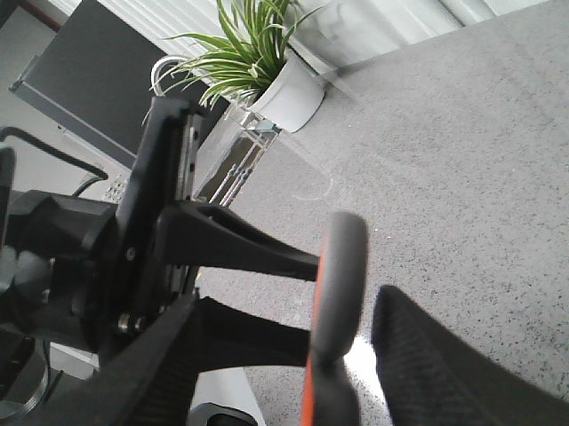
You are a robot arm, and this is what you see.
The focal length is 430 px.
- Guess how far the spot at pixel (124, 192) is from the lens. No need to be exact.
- About 19cm.
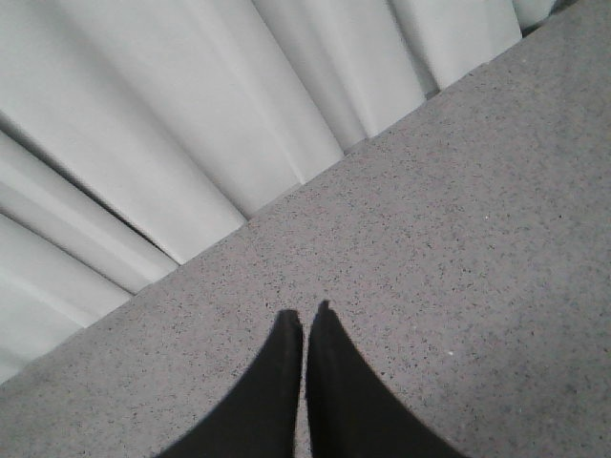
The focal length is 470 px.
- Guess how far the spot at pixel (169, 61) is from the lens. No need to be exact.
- About 48cm.
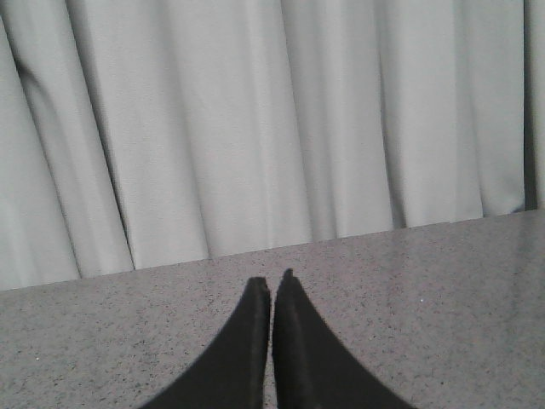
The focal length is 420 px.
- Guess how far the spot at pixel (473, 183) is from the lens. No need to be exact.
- About 65cm.
